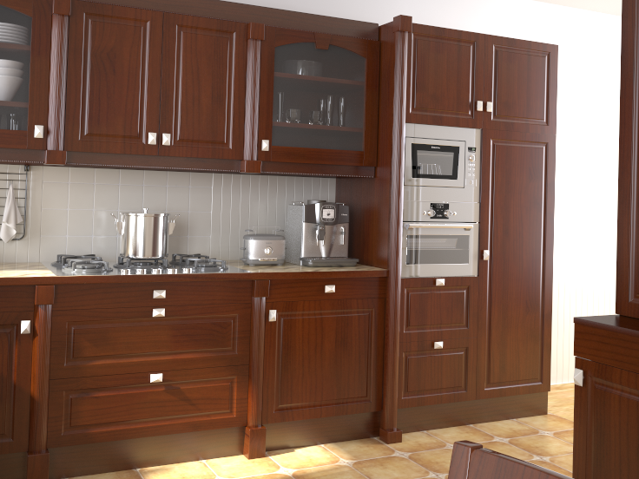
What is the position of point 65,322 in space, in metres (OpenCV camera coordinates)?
(-1.01, 0.33, 3.11)

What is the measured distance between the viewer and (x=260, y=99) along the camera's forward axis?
352 centimetres

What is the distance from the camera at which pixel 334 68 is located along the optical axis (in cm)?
367

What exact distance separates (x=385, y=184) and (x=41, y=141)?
158 cm

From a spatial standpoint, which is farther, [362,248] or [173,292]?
[362,248]

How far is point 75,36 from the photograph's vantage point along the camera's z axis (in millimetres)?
3151

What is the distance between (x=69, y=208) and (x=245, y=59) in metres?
1.09

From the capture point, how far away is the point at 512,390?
13.5ft

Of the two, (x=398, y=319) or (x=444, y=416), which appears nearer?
(x=398, y=319)

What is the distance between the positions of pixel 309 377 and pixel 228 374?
39 centimetres

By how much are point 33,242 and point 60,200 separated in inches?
8.8

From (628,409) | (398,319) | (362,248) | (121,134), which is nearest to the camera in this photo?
(628,409)

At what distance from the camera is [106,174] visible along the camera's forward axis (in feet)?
12.1

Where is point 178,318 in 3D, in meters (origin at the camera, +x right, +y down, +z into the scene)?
(-0.60, 0.33, 3.31)

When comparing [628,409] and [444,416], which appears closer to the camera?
[628,409]

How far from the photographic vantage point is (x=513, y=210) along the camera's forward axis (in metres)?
4.05

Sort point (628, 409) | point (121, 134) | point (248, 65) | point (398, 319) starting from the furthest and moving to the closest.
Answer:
point (398, 319)
point (248, 65)
point (121, 134)
point (628, 409)

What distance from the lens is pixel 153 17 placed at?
328cm

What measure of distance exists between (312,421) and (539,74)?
2.17m

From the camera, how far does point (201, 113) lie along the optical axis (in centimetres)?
340

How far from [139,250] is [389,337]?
123 centimetres

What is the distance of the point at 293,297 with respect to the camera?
11.6 feet

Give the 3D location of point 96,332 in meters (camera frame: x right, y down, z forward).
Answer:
(-0.90, 0.37, 3.16)
